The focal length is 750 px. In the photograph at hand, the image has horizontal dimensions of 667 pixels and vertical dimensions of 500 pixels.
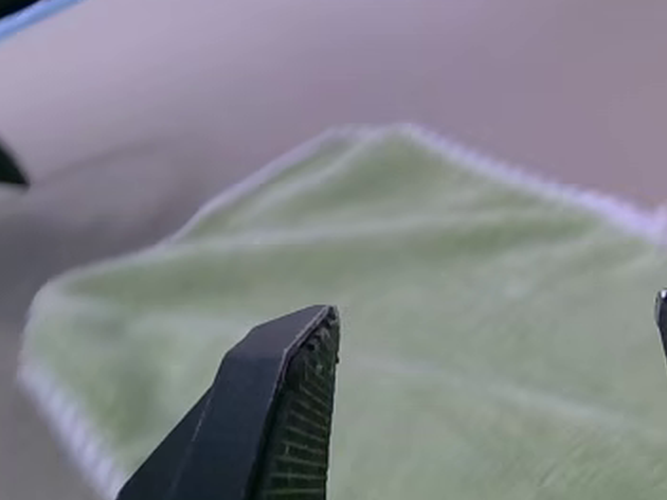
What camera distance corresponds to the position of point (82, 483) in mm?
257

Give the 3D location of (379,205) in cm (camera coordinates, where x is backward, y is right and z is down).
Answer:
(-32.4, 2.1, -1.9)

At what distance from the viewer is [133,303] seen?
326mm

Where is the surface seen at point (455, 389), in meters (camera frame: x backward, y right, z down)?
(-0.228, 0.038, 0.043)

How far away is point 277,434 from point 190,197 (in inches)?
12.83

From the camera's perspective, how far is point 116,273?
0.336m

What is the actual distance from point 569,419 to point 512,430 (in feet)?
0.054

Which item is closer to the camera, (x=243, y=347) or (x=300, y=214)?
(x=243, y=347)

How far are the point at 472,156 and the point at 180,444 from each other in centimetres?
26.9

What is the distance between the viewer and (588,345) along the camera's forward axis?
22.3 centimetres

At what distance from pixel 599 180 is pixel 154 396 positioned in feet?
0.605

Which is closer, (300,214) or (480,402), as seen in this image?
(480,402)

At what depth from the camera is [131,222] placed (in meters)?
0.387

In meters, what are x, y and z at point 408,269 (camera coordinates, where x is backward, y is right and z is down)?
(-0.284, 0.029, 0.008)

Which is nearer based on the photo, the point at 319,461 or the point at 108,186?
the point at 319,461

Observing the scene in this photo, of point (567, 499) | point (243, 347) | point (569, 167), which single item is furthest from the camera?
point (569, 167)

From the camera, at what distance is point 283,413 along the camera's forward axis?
0.235 ft

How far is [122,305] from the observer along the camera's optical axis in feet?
1.072

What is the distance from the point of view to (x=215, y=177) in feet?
1.286

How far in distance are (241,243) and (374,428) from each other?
0.419 ft

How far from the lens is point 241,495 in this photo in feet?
0.205

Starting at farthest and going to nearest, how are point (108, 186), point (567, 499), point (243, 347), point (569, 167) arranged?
point (108, 186)
point (569, 167)
point (567, 499)
point (243, 347)
